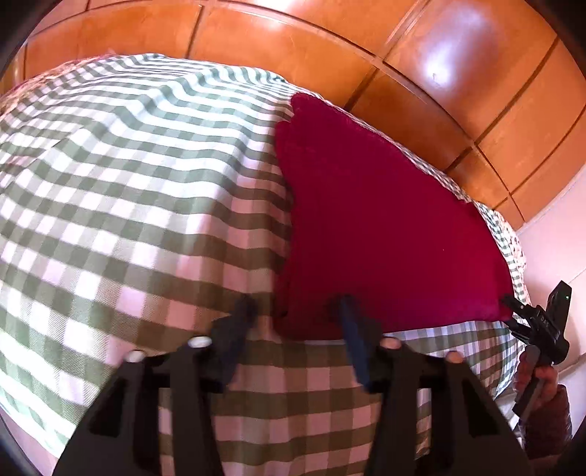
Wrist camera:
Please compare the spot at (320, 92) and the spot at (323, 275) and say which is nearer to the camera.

That would be the spot at (323, 275).

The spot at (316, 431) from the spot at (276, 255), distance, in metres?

Roughly 0.113 metres in a straight line.

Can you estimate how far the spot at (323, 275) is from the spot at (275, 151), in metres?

~0.136 metres

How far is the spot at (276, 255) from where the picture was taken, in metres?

It's roughly 0.145 metres from the lens.

